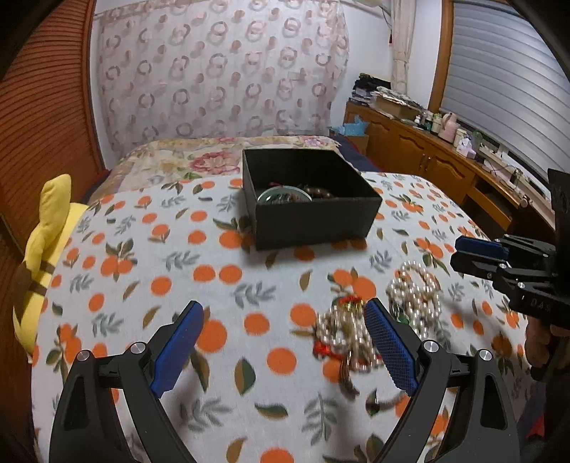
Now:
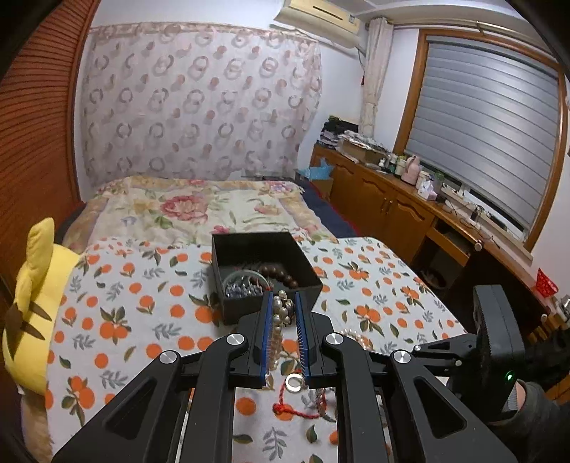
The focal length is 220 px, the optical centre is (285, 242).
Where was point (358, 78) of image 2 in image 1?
[386, 37]
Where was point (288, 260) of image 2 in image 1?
[334, 182]
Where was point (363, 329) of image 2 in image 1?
[427, 264]
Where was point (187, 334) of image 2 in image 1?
[207, 263]
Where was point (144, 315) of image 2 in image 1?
[156, 245]
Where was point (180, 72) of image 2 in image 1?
[198, 39]
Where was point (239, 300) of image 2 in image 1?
[277, 208]
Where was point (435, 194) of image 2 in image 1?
[473, 153]
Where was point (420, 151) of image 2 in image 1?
[456, 109]
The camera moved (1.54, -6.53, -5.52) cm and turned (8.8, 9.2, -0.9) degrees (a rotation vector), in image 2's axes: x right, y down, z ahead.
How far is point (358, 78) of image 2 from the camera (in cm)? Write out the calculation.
Same point in image 1: (386, 37)
Lens distortion: too large to triangulate
Estimated depth ~ 184.9 cm
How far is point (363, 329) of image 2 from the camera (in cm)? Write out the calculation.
Same point in image 1: (427, 264)
Lens distortion: too large to triangulate
Estimated depth ~ 29.5 cm
